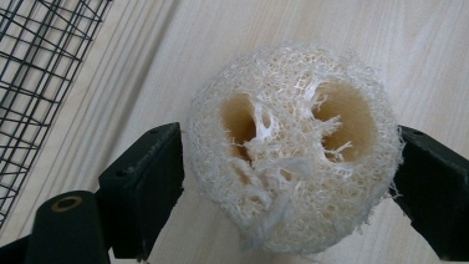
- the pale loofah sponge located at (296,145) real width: 5.8 cm
